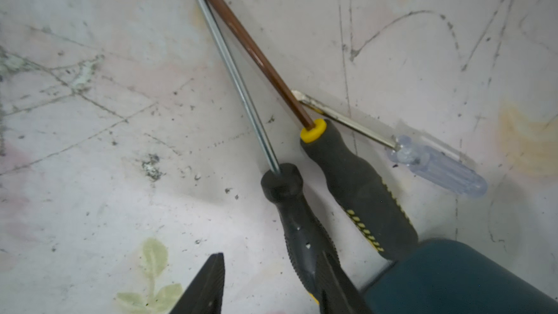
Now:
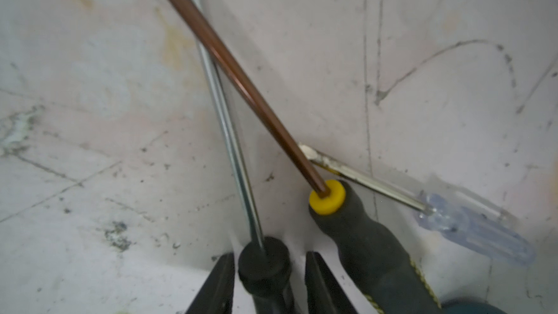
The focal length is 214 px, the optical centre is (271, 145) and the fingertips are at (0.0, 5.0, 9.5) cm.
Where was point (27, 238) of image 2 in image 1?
[82, 166]
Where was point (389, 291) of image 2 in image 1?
[366, 203]
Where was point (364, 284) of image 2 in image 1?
[346, 199]
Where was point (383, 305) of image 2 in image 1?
[363, 217]
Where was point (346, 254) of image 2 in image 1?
[331, 177]
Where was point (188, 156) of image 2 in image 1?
[208, 99]
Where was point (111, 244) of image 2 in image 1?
[146, 174]
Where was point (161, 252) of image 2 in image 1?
[185, 183]
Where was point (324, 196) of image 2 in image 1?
[311, 128]
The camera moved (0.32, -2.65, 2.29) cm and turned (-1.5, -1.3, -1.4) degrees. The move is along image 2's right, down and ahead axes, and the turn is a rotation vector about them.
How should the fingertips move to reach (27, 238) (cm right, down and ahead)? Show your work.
Match in image 1: (82, 166)
Lens distortion: small
Corrected for the turn = (82, 166) rotated by (1.5, 1.3, 1.4) degrees = (90, 156)
Disparity in y = 156 − 238 = -82 px
Pixels from centre = 156 − 145 = 11 px
Depth = (focal length × move down − pixels from centre × move ahead) / disparity = (214 × (-2.65) − 11 × 2.29) / (-82) = (-567.1 − 25.19) / (-82) = -592.29 / (-82) = 7.2 cm
Right of the camera ≈ -8.3 cm
Down from the camera ≈ 3.0 cm
Offset = (right, down, depth) − fingertips = (-8.3, 3.0, 7.2) − (0.0, 5.0, 9.5) = (-8.3, -2.0, -2.3) cm
Between the fingers? no
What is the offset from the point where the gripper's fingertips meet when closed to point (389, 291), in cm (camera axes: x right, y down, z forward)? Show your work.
Match in image 1: (366, 203)
Lens distortion: small
Corrected for the turn = (366, 203) rotated by (1.5, 1.3, 1.4) degrees = (370, 200)
Disparity in y = 200 − 291 = -91 px
Pixels from centre = 200 − 145 = 55 px
Depth = (focal length × move down − pixels from centre × move ahead) / disparity = (214 × (-2.65) − 55 × 2.29) / (-91) = (-567.1 − 125.95) / (-91) = -693.05 / (-91) = 7.6 cm
Right of the camera ≈ 4.2 cm
Down from the camera ≈ 4.9 cm
Offset = (right, down, depth) − fingertips = (4.2, 4.9, 7.6) − (0.0, 5.0, 9.5) = (4.2, -0.1, -1.9) cm
Between the fingers? maybe
